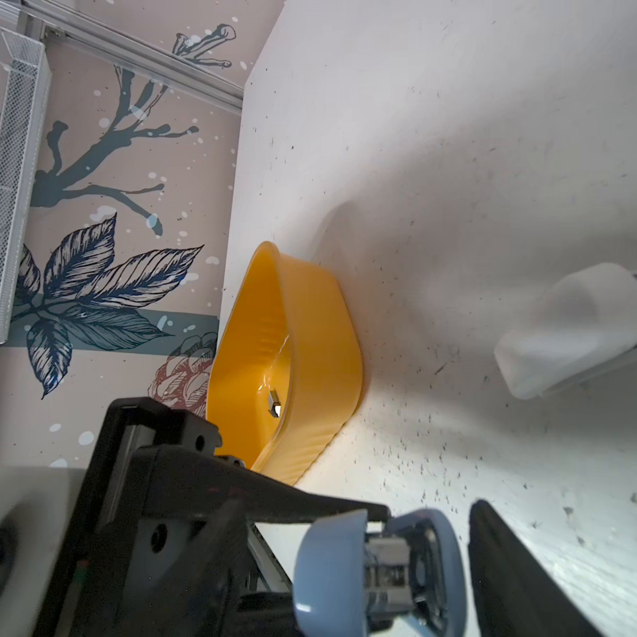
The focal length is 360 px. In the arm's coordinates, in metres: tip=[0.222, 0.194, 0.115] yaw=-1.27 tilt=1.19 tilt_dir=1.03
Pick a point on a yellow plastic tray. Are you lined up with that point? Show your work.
Yellow plastic tray: pixel (288, 310)
Spot straight below the gripper: (564, 485)
Offset right in the picture ~ -0.126 m
Offset up in the picture ~ 0.093 m
Picture right, in the arm's axes = (cos(yaw), sin(yaw)) = (cos(-1.27), sin(-1.27)) = (0.296, -0.955)
Picture up, in the arm's axes = (-sin(yaw), cos(yaw)) = (0.955, 0.296)
Move = offset right * picture right + offset up * picture up = -0.126 * (0.296, -0.955) + 0.093 * (0.955, 0.296) = (0.052, 0.148) m
Goal = tip + move = (0.222, 0.194) + (0.052, 0.148) = (0.274, 0.342) m
Length of the move = sqrt(0.052**2 + 0.148**2) = 0.157 m
Lined up (within 0.02 m)? 0.157 >= 0.02, so no
